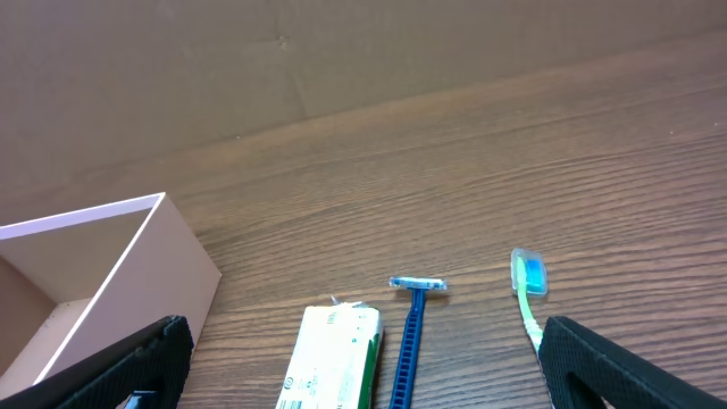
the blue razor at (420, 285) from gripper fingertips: 19.7 cm
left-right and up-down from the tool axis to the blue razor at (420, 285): right by 4.6 cm, then down by 10.5 cm
